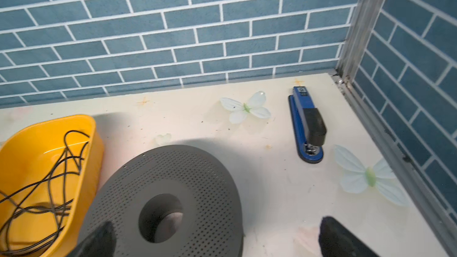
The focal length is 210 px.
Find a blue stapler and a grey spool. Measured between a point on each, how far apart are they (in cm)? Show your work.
Blue stapler: at (306, 118), depth ≈ 34.8 cm
Grey spool: at (174, 179), depth ≈ 28.6 cm
Offset in the image plane ≈ 22.4 cm
Depth offset = 34.8 − 28.6 = 6.2 cm
Total distance = √(offset in the image plane² + depth offset²) = √(22.4² + 6.2²) = 23.2 cm
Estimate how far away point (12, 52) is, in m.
0.500
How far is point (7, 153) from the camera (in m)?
0.363
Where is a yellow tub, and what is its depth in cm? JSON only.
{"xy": [27, 156], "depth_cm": 39.1}
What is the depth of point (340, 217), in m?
0.291
